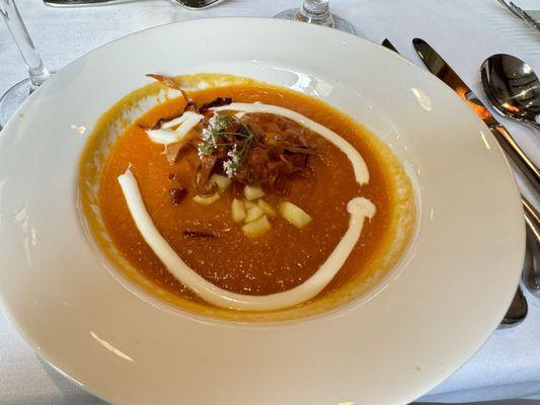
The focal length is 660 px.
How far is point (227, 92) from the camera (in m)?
0.458
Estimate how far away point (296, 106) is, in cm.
45.5
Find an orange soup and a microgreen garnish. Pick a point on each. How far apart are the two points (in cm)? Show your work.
Orange soup: at (262, 173), depth ≈ 40.7 cm
Microgreen garnish: at (223, 139), depth ≈ 41.0 cm
Gap in the image plane ≈ 3.3 cm
Depth gap = 41.0 - 40.7 = 0.3 cm
Total distance = √(gap in the image plane² + depth gap²) = √(3.3² + 0.3²) = 3.3 cm
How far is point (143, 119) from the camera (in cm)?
44.2
